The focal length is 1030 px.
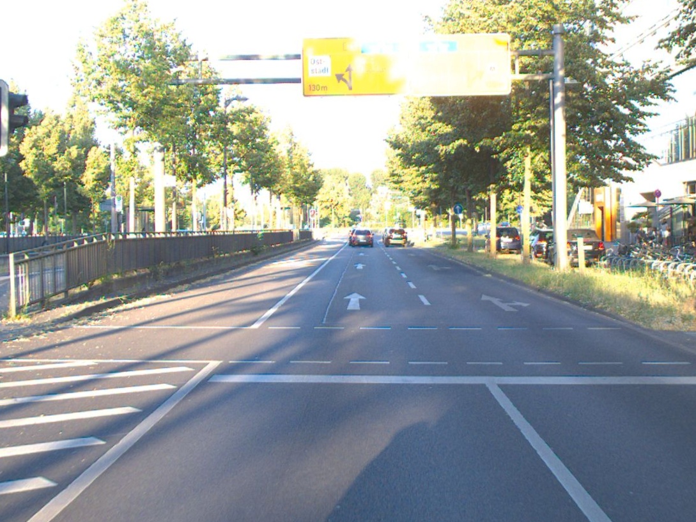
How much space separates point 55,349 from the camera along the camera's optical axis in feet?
42.2

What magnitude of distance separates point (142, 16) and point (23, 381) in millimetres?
18193

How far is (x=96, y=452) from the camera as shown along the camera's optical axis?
7243 millimetres

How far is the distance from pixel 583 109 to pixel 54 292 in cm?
2379

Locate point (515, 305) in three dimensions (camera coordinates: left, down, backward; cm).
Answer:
(-328, 83, -2016)

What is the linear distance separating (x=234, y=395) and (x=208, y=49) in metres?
28.1

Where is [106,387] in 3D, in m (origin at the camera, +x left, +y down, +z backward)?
(2.28, 1.14, -9.89)

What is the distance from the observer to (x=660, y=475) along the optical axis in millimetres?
6515

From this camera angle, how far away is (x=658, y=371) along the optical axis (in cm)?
1092

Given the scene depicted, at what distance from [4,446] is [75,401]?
1.67m

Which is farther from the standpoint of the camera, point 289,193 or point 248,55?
point 289,193

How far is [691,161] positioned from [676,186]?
314cm

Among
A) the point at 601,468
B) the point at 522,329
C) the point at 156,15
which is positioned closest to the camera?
the point at 601,468

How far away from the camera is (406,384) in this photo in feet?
32.9

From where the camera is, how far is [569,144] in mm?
36546

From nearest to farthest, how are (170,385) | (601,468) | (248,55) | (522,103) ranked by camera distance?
(601,468), (170,385), (248,55), (522,103)

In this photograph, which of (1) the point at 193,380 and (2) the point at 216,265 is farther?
(2) the point at 216,265

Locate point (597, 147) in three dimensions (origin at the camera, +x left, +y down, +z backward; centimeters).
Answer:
(-886, -383, -3629)

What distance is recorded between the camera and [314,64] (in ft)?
103

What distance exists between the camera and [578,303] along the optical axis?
68.1 feet

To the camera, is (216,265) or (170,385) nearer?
(170,385)

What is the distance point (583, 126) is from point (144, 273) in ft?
59.7

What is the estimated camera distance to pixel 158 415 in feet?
27.7
